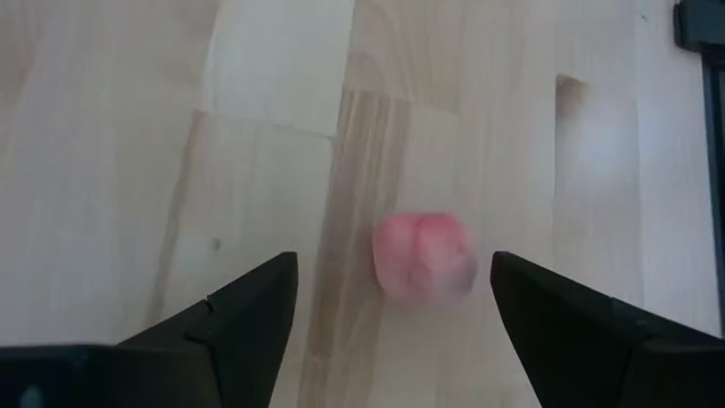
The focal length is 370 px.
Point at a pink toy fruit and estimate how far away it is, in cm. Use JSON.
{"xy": [424, 260], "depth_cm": 11.6}
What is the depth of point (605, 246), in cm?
15.3
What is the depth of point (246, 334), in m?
0.070
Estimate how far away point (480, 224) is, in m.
0.140
